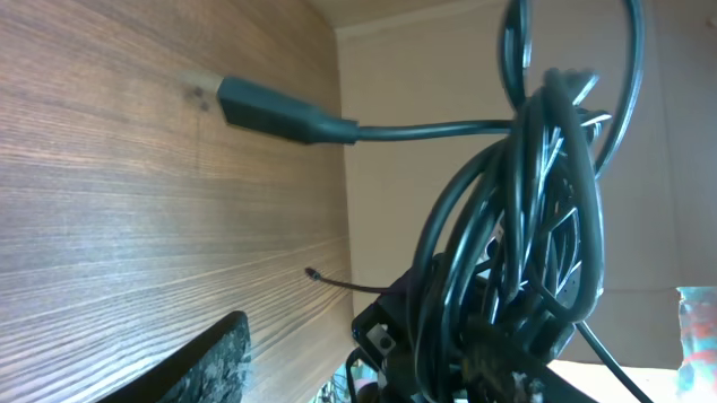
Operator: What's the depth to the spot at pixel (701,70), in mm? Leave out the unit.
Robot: 675
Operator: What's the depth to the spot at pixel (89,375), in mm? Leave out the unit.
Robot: 323
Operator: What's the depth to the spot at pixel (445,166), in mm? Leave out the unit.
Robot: 845
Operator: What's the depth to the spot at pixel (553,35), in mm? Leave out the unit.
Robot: 761
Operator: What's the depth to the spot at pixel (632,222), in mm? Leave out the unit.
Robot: 719
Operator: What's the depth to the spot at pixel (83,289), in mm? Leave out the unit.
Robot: 322
